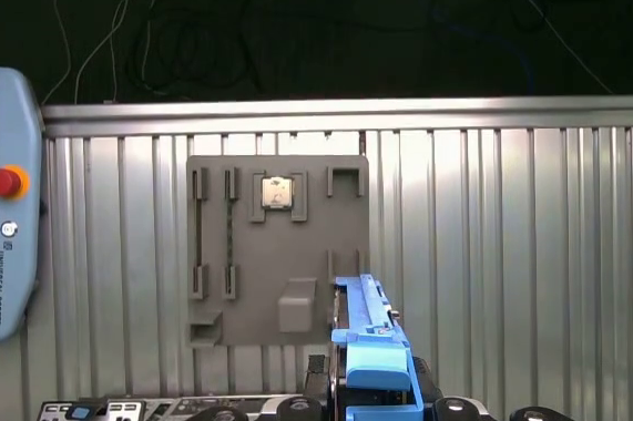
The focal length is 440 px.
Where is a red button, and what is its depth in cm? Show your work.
Position in the image: (3, 182)
Endpoints: (4, 168), (4, 196)
Span in pixels = 196 - 168 = 28 px
Physical span: about 2.9 cm
Distance = focal length * physical span / span in pixels = 440 * 2.9 / 28 = 45.6 cm
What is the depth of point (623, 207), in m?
0.52
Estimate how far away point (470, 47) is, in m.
1.36
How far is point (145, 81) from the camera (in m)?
1.34
